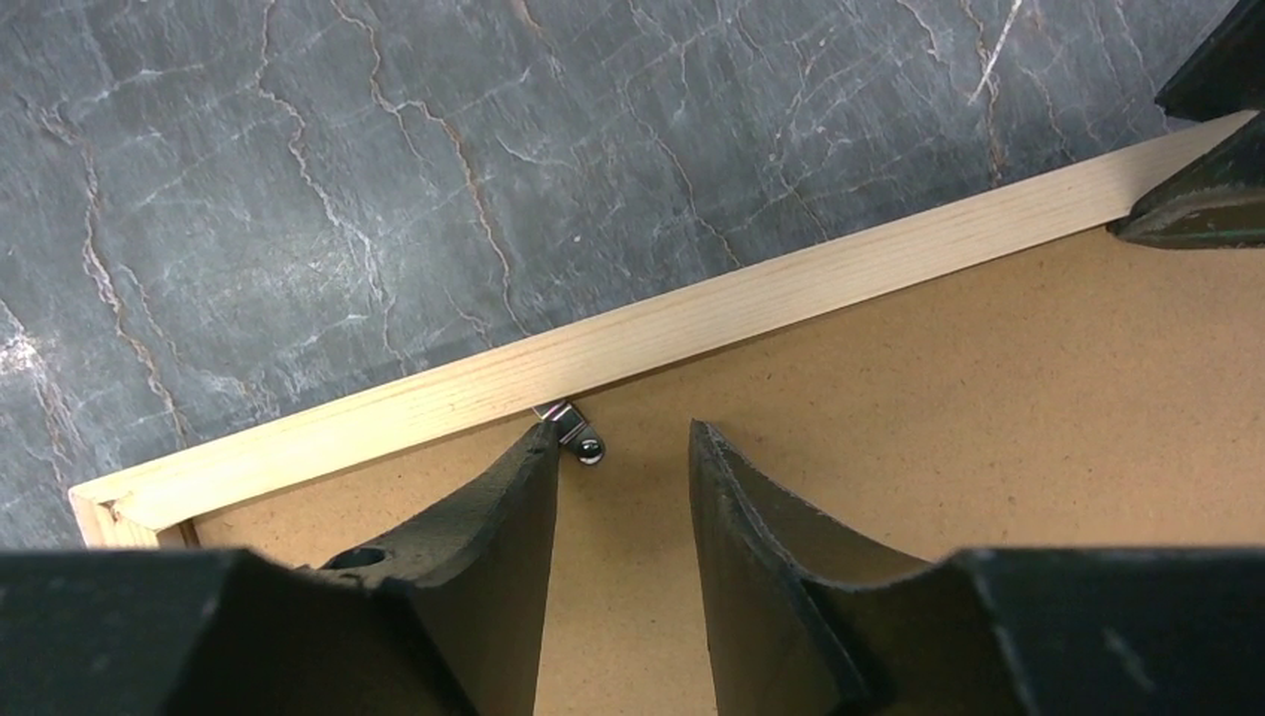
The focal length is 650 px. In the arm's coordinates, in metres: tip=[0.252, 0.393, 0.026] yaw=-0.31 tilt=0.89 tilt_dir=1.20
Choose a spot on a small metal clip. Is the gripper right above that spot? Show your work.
Small metal clip: at (582, 440)
Spot straight below the gripper: (620, 427)
Offset right in the picture ≈ -0.010 m
Offset up in the picture ≈ -0.003 m
Picture right, in the arm's axes = (cos(yaw), sin(yaw)) = (cos(-0.31), sin(-0.31)) = (0.952, -0.305)
Picture up, in the arm's axes = (-sin(yaw), cos(yaw)) = (0.305, 0.952)
Move = offset right × picture right + offset up × picture up = -0.010 × (0.952, -0.305) + (-0.003) × (0.305, 0.952) = (-0.010, 0.000) m
Target = tip + move = (0.252, 0.393) + (-0.010, 0.000) = (0.242, 0.393) m
Distance to move = √((-0.010)² + 0.000²) = 0.010 m
Lined up (within 0.02 m)? 0.010 < 0.02, so yes
